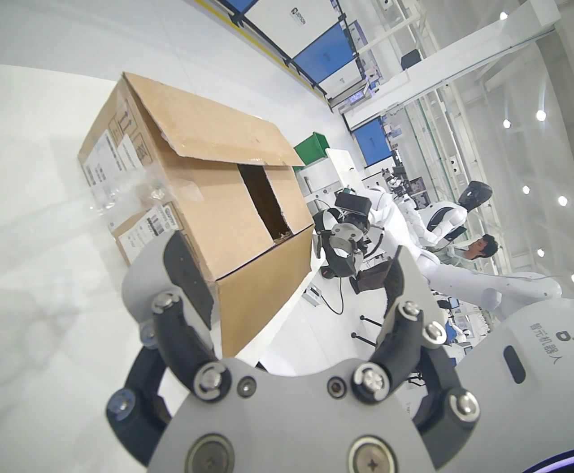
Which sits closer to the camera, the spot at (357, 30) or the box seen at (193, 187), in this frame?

the box seen at (193, 187)

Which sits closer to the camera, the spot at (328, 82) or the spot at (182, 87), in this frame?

the spot at (182, 87)

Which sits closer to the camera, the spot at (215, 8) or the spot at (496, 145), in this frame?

the spot at (215, 8)

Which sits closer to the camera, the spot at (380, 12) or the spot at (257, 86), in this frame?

the spot at (257, 86)

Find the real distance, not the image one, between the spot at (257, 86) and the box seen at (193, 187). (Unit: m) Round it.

2.7 m

